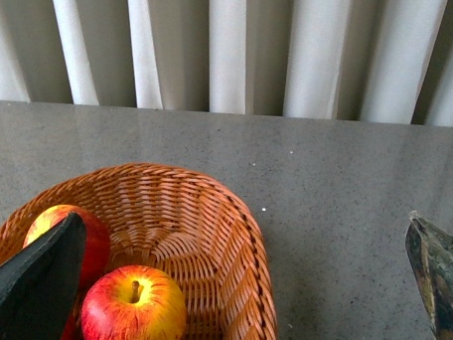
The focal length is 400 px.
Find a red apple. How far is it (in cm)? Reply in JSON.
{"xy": [134, 309], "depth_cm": 26.2}
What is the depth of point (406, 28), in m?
0.58
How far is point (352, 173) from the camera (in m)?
0.54
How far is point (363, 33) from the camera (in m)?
0.62
